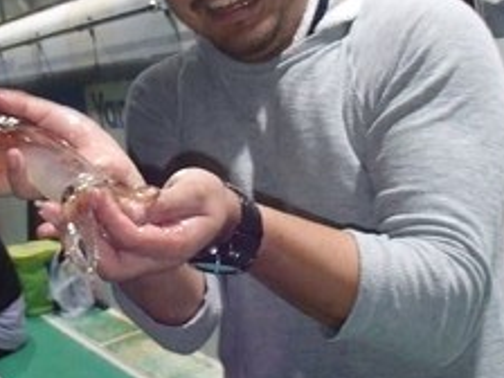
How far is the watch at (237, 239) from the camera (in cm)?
68.0
